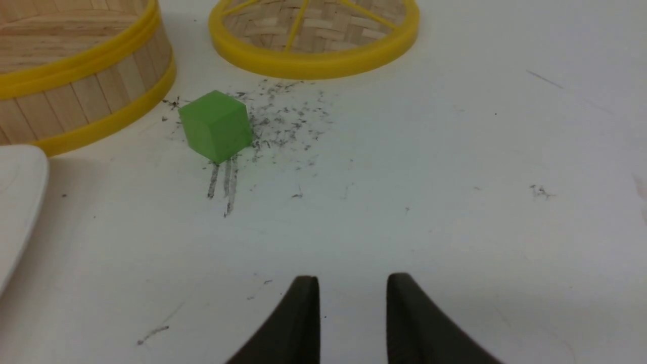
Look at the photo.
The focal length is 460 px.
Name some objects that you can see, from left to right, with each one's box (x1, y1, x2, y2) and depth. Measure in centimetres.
1. white plate: [0, 146, 49, 294]; 30.6 cm
2. yellow wooden basket: [0, 0, 176, 156]; 32.4 cm
3. green cube: [178, 91, 252, 164]; 31.8 cm
4. yellow woven basket lid: [210, 0, 419, 79]; 42.7 cm

